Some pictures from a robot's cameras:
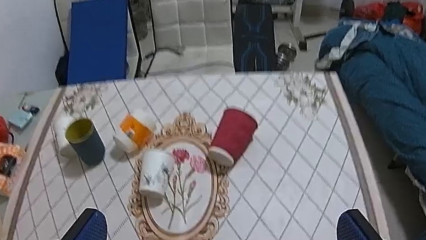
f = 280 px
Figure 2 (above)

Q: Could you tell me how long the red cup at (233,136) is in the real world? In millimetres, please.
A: Looks like 129mm.
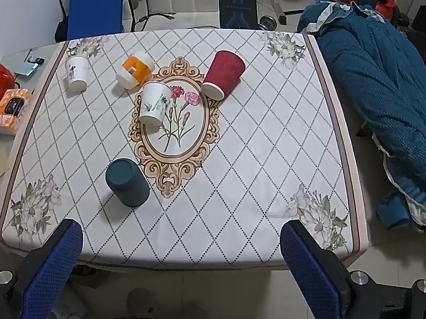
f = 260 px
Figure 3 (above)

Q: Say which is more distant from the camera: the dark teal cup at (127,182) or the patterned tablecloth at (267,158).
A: The patterned tablecloth is the farther one.
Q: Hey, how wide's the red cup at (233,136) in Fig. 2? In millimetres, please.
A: My estimate is 80mm.
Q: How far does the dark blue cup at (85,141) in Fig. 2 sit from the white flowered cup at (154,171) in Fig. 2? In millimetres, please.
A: Approximately 170mm.
